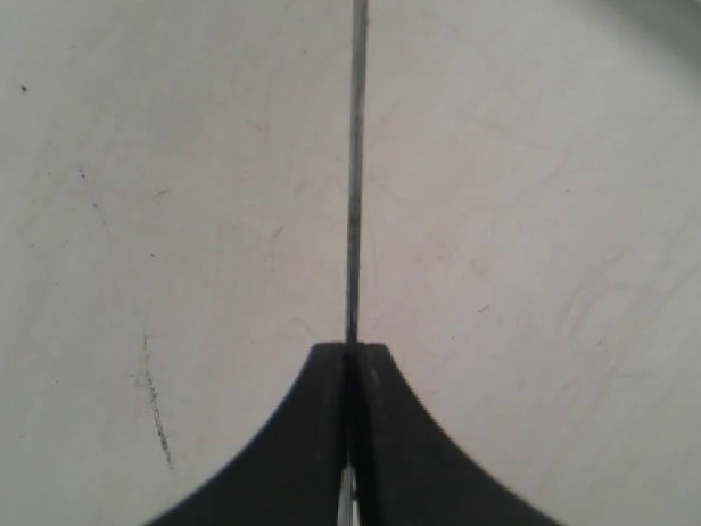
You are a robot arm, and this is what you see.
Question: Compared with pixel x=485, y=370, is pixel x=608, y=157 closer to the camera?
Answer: Yes.

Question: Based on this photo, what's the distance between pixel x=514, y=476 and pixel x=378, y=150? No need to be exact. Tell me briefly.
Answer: Around 147 mm.

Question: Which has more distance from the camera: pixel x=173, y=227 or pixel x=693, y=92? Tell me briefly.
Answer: Pixel x=173, y=227.

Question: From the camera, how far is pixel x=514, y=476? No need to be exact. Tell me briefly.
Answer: 239 mm, roughly.

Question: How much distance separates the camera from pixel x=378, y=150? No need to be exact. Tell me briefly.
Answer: Estimated at 196 mm.

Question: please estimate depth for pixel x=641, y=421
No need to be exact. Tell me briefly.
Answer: It's about 224 mm away.

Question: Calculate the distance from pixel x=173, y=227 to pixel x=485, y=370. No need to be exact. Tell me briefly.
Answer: They're about 133 mm apart.

